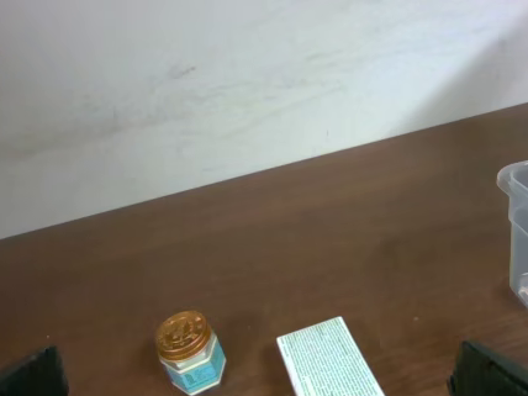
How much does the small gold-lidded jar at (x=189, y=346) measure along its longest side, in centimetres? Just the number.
5.9
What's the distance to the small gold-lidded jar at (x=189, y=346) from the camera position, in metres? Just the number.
0.276
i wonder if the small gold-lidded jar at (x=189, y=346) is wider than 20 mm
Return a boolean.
true
